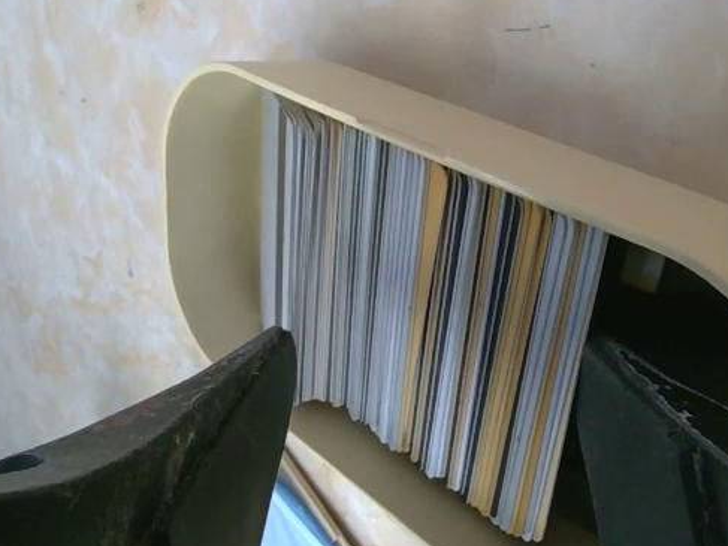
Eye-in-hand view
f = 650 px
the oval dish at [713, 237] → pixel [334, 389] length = 4.5 inches
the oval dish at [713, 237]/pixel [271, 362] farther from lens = pixel [271, 362]
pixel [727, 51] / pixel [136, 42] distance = 9.5 inches
